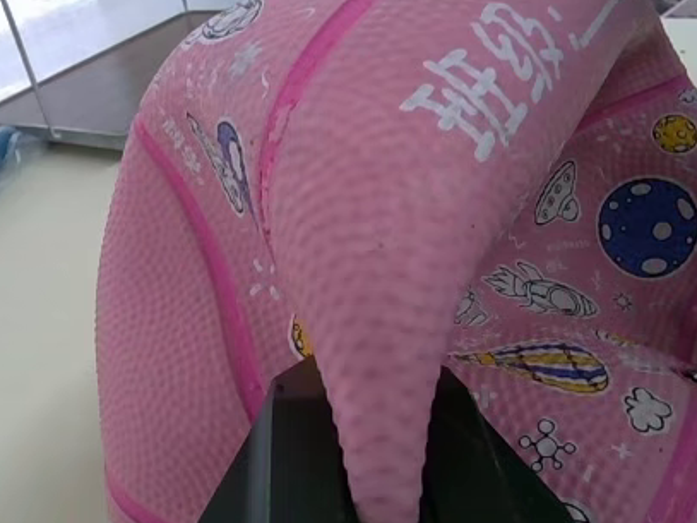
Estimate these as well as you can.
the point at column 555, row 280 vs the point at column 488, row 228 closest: point at column 488, row 228
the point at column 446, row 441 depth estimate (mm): 68
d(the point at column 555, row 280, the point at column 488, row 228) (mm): 91
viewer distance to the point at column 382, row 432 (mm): 62
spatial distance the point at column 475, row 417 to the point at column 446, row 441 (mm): 7
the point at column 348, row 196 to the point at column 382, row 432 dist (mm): 24
